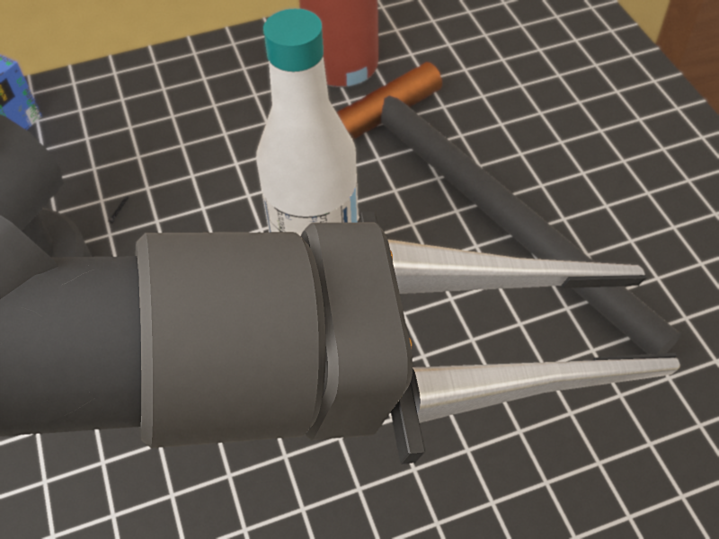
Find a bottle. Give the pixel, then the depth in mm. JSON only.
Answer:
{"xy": [303, 132], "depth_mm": 464}

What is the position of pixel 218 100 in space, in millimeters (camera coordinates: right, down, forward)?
(-123, -149, 732)

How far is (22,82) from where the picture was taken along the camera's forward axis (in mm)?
689

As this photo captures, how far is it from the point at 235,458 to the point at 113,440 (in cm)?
8.2

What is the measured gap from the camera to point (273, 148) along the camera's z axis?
1.564ft

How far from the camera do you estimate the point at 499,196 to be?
62.7 centimetres

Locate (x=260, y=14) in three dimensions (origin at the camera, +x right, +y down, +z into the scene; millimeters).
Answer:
(-222, -571, 1869)

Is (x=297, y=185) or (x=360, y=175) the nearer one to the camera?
(x=297, y=185)

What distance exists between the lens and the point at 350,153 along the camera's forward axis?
492mm

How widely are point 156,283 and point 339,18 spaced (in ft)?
1.554

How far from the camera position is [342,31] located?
0.685 metres

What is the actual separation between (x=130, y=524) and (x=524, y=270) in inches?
12.56

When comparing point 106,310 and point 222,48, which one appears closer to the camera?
point 106,310

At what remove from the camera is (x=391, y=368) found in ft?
0.862

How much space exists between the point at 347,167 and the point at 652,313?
23.6 centimetres

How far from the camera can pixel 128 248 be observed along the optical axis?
0.638m

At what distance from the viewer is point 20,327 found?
0.242 m

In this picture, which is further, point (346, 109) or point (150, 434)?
point (346, 109)
